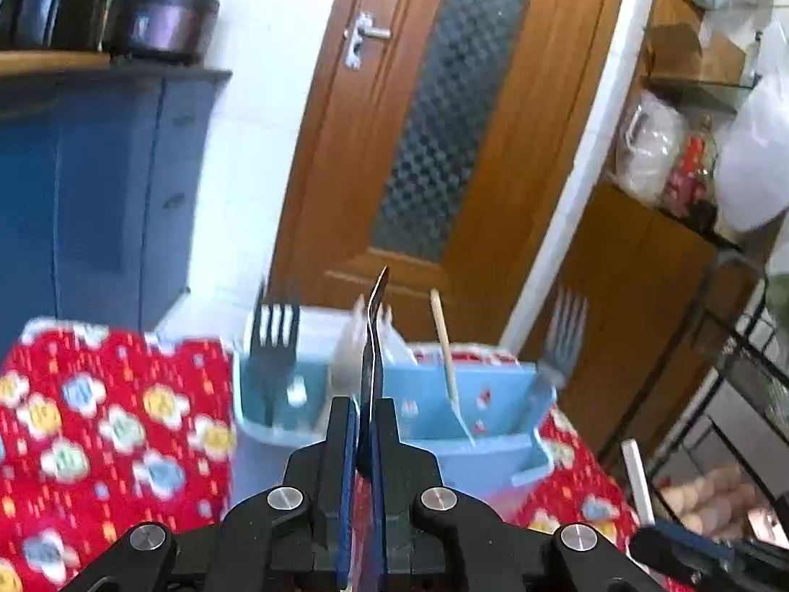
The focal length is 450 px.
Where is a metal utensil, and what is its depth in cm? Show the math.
Location: (277, 319)
Endpoints: (249, 354), (295, 360)
Apparent size = sqrt((295 - 249)^2 + (360 - 354)^2) = 46 px
Real size ≈ 2.4 cm
Depth = focal length * real size / apparent size = 450 * 2.4 / 46 = 23.5 cm
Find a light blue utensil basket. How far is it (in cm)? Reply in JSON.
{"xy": [493, 466], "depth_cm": 21.1}
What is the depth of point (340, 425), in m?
0.105
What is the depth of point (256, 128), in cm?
129.6
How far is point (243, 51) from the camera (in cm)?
118.5
